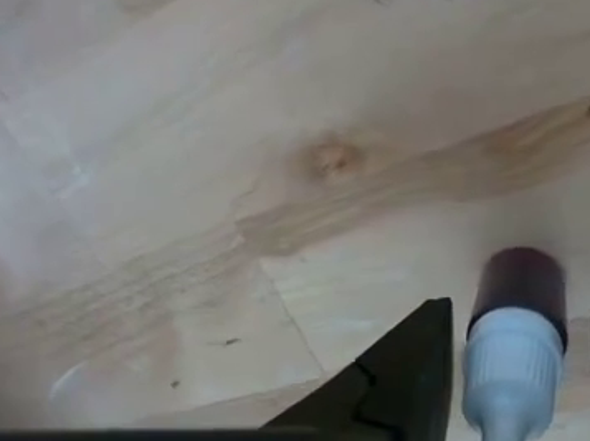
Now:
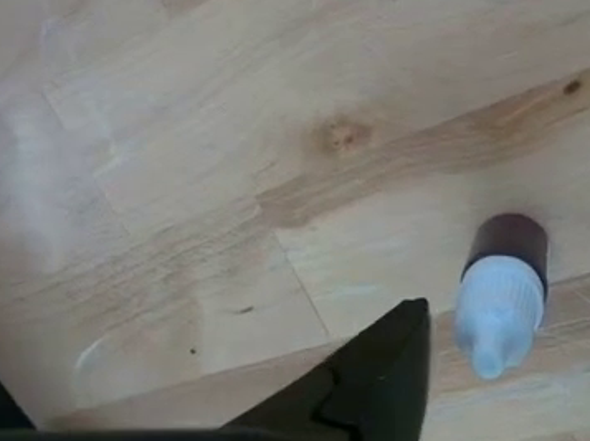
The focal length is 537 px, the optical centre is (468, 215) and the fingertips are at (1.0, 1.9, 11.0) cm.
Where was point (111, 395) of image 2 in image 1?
[90, 425]
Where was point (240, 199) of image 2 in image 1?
[219, 226]
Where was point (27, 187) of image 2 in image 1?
out of view
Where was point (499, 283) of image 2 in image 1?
[515, 344]
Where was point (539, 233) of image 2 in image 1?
[556, 272]
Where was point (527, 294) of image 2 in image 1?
[546, 356]
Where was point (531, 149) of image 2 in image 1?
[550, 176]
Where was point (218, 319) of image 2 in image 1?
[202, 351]
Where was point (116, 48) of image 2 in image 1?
[70, 56]
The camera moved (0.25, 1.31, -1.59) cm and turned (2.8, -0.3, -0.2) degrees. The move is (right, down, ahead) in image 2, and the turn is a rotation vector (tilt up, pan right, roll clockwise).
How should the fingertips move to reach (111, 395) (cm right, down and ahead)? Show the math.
Same point in image 1: (90, 425)
Lens distortion: small
Without the rotation = (90, 425) rotated by (-2.8, 0.3, 0.2) degrees = (86, 454)
Shift in y = 454 − 395 = 59 px
Pixels from centre = 454 − 215 = 239 px
Depth = (focal length × move down − pixels from centre × move ahead) ÷ shift = (537 × 1.31 − 239 × (-1.59)) ÷ 59 = (703.47 − (-380.01)) ÷ 59 = 1083.48 ÷ 59 = 18.4 cm
Right of the camera ≈ -12.5 cm
Down from the camera ≈ 6.2 cm
From the fingertips = (right, down, depth) − fingertips = (-12.5, 6.2, 18.4) − (1.0, 1.9, 11.0) = (-13.5, 4.3, 7.4) cm
Would the fingertips close on that exact spot? no
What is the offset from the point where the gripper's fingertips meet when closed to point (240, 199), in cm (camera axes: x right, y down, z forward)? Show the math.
Same point in image 1: (219, 226)
Lens distortion: small
Without the rotation = (219, 226) rotated by (-2.8, 0.3, 0.2) degrees = (222, 251)
Shift in y = 251 − 199 = 52 px
Pixels from centre = 251 − 215 = 36 px
Depth = (focal length × move down − pixels from centre × move ahead) ÷ shift = (537 × 1.31 − 36 × (-1.59)) ÷ 52 = (703.47 − (-57.24)) ÷ 52 = 760.71 ÷ 52 = 14.6 cm
Right of the camera = (x − centre x) × depth ÷ focal length = (240 − 468) × 14.6 ÷ 537 = -6.2 cm
Down from the camera = (y − centre y) × depth ÷ focal length = (199 − 215) × 14.6 ÷ 537 = -0.4 cm
From the fingertips = (right, down, depth) − fingertips = (-6.2, -0.4, 14.6) − (1.0, 1.9, 11.0) = (-7.2, -2.3, 3.6) cm
Would the fingertips close on that exact spot? no
